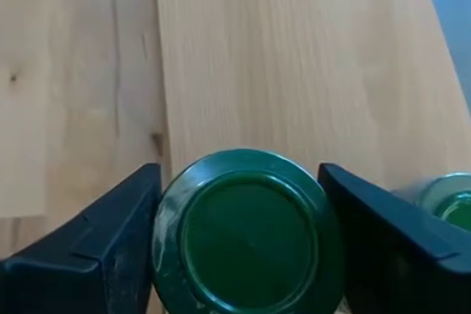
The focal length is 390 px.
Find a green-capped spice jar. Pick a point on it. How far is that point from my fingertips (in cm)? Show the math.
Where the fingertips would meet: at (242, 179), depth ≈ 10.9 cm
Green-capped spice jar: at (247, 244), depth ≈ 8.4 cm
Ahead = object depth − fingertip depth = 8.4 − 10.9 = -2.5 cm
Right of the fingertips ≈ -0.1 cm
Down from the fingertips ≈ 1.0 cm
Straight-line distance = √(ahead² + right² + down²) = √((-2.5)² + (-0.1)² + 1.0²) = 2.7 cm
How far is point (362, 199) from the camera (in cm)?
8.1
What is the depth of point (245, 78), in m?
0.23
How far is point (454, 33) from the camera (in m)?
1.35
